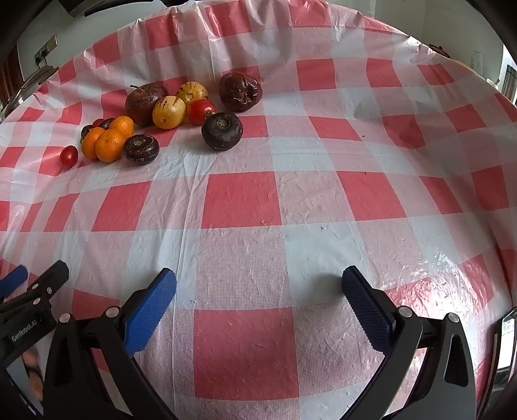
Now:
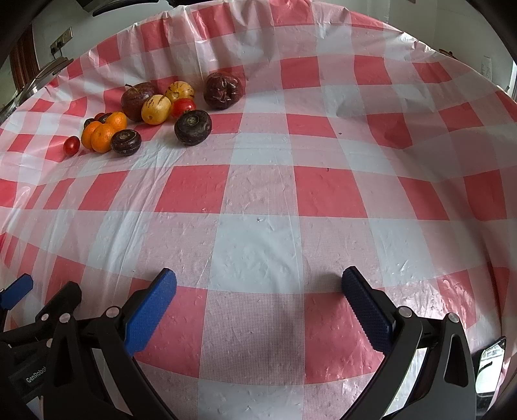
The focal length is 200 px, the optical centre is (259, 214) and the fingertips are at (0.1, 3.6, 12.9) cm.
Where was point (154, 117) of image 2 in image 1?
[169, 120]
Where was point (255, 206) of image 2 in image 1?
[315, 214]
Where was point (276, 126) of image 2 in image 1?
[304, 130]
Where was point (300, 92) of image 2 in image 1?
[318, 94]
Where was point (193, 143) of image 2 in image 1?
[225, 148]
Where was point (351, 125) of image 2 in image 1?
[369, 127]
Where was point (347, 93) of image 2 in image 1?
[362, 95]
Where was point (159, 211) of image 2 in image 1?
[208, 227]
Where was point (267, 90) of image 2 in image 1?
[283, 92]
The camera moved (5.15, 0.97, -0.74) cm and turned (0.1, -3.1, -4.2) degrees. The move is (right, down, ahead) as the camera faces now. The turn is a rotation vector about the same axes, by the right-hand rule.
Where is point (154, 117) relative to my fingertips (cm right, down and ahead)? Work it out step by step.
In image 1: (169, 120)
Lens distortion: too large to triangulate
Estimated depth ≈ 21.7 cm
Right of the camera ≈ -14.0 cm
Down from the camera ≈ -13.0 cm
From the fingertips = (right, down, depth) - fingertips = (-14.0, -13.0, 21.7) - (0.1, 3.6, 12.9) = (-14.1, -16.6, 8.8) cm
Between the fingers? no
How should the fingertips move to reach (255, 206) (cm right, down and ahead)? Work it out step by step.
In image 1: (315, 214)
Lens distortion: small
Corrected for the turn = (315, 214) rotated by (-0.1, 3.1, 4.2) degrees = (327, 219)
Disparity in x = 327 - 255 = 72 px
Pixels from centre = 327 - 259 = 68 px
Depth = (focal length * move right - pixels from centre * move ahead) / disparity = (200 * 5.15 - 68 * (-0.74)) / 72 = (1030 - (-50.32)) / 72 = 1080.32 / 72 = 15.0 cm
Right of the camera = (x - centre x) * depth / focal length = (255 - 259) * 15.0 / 200 = -0.3 cm
Down from the camera = (y - centre y) * depth / focal length = (206 - 214) * 15.0 / 200 = -0.6 cm
From the fingertips = (right, down, depth) - fingertips = (-0.3, -0.6, 15.0) - (0.1, 3.6, 12.9) = (-0.4, -4.2, 2.1) cm
Between the fingers? no
